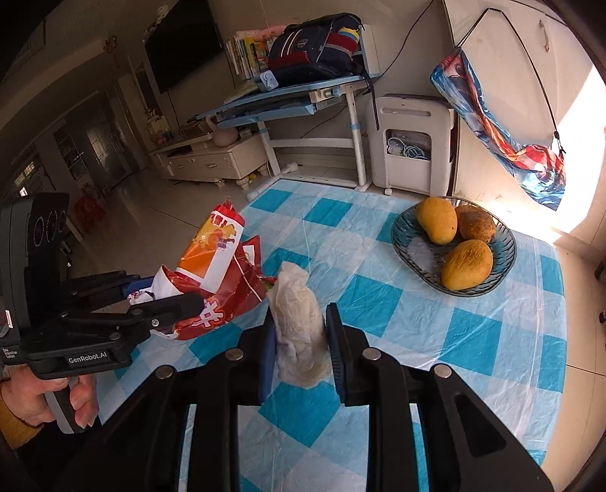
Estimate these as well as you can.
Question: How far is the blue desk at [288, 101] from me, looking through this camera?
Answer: The depth at the blue desk at [288, 101] is 776 mm.

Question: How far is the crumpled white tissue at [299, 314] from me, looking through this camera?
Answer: The depth at the crumpled white tissue at [299, 314] is 98 mm.

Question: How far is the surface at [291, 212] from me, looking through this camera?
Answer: The depth at the surface at [291, 212] is 349 mm.

